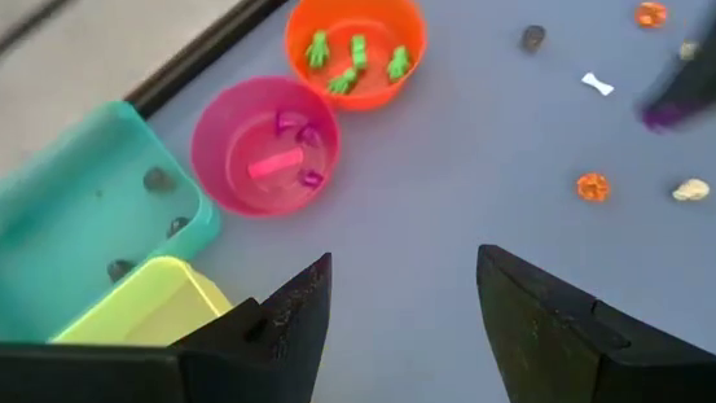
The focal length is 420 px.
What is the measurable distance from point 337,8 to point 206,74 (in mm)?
138

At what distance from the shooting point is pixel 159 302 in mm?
335

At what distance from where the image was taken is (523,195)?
351mm

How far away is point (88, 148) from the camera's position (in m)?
0.34

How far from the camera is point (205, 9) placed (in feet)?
4.46

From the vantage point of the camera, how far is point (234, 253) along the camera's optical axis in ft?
1.15

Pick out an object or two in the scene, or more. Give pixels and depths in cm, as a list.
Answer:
- orange bowl (355, 40): 37.8 cm
- pink bowl (266, 148): 37.0 cm

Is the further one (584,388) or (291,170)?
(291,170)

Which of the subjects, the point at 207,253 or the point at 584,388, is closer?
the point at 584,388

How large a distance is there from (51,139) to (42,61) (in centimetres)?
29.1

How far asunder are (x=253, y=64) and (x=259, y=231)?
16.2 centimetres

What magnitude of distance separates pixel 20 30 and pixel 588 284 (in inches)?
71.01

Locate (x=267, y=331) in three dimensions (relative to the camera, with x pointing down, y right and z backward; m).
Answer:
(0.019, -0.013, -0.062)

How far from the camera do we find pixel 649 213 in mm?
342

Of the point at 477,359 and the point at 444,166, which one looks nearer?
the point at 477,359

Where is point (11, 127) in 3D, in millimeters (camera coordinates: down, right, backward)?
(-232, -1089, -1291)

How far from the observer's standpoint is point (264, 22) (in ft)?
1.33

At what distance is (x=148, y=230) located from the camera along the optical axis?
36.0cm
